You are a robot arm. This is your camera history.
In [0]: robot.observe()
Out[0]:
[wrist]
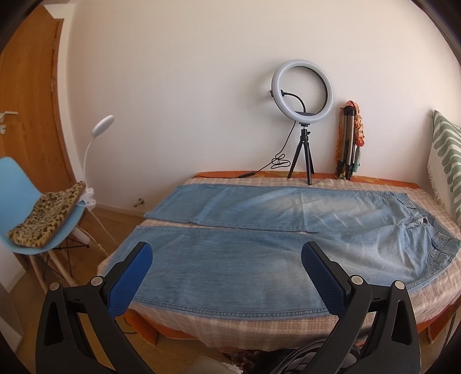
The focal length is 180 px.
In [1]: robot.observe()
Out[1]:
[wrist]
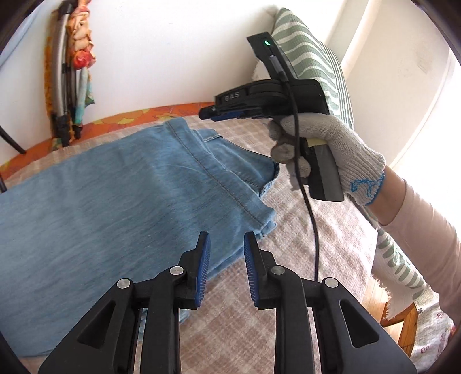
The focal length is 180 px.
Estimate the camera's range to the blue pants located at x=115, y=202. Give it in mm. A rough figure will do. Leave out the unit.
191
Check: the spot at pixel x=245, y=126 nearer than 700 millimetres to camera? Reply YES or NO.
YES
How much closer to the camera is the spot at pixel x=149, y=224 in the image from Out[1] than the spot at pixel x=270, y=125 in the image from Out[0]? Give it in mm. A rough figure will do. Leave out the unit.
463
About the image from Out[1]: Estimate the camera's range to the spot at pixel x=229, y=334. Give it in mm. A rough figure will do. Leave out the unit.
148
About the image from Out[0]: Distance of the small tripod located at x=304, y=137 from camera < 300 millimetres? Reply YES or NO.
NO
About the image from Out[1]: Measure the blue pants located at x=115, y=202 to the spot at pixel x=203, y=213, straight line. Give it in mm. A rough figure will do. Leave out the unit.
114
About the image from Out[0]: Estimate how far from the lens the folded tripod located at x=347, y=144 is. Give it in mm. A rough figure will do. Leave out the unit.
535
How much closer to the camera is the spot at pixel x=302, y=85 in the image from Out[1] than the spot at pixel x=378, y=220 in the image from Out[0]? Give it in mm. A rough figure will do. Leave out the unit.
224
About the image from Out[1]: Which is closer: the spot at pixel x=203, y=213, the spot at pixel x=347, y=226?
spot at pixel x=203, y=213
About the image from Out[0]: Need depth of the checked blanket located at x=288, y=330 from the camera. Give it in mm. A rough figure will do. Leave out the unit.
189
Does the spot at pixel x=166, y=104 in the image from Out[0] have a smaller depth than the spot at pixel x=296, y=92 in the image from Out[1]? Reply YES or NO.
NO
